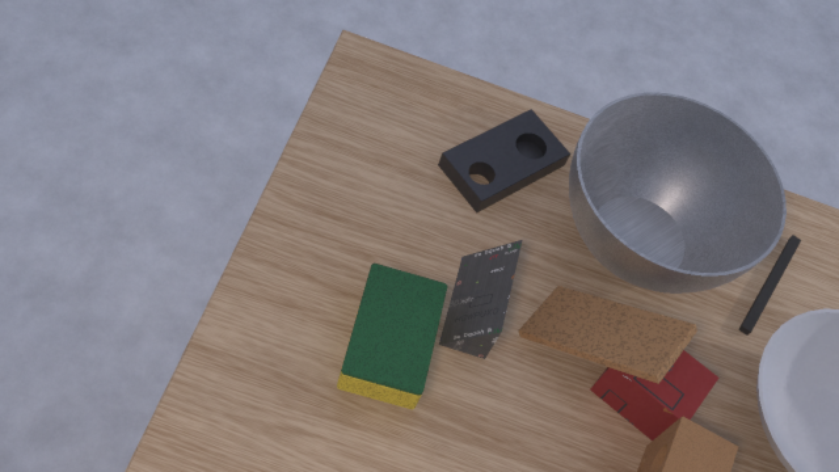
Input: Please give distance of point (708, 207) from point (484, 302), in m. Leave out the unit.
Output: 0.235
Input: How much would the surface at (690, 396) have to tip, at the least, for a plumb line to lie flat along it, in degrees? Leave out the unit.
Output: 90
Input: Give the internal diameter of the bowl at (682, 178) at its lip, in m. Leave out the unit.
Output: 0.168
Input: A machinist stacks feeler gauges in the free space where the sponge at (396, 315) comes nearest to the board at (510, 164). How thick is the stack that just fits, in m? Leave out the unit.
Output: 0.096
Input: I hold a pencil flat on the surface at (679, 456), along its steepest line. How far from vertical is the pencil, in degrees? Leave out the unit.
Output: 90
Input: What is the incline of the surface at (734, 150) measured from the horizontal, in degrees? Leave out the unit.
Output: 81
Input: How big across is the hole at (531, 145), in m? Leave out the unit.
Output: 0.028
